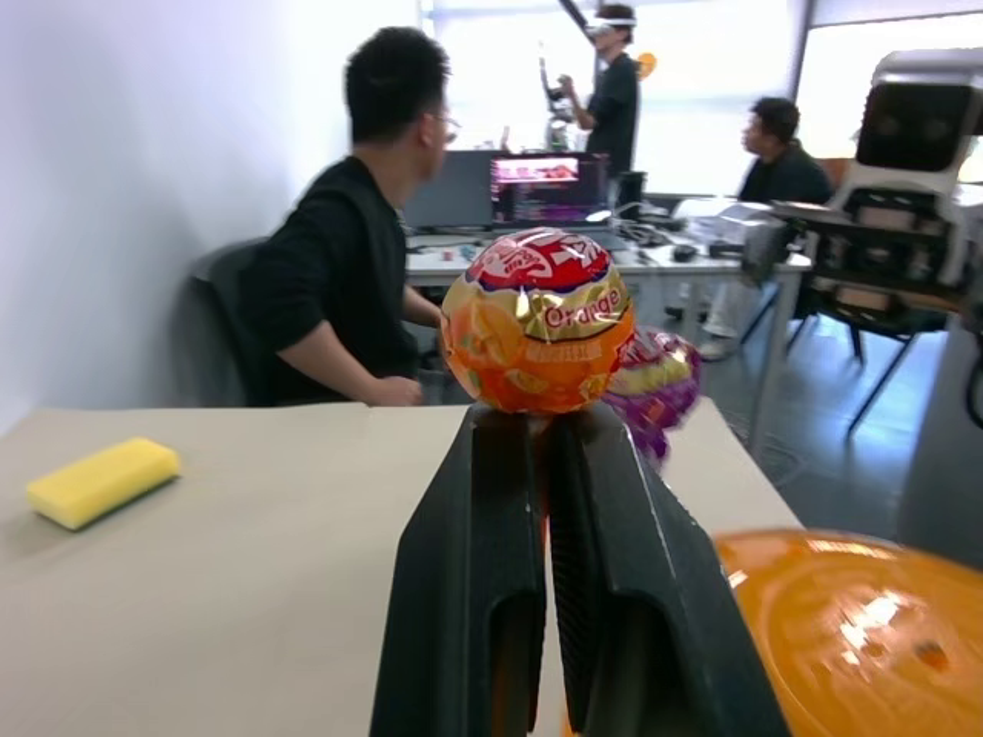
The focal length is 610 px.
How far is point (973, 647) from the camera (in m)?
0.130
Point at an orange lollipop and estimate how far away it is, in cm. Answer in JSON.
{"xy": [538, 315], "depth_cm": 7.9}
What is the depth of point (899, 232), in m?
0.250
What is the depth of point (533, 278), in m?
0.080
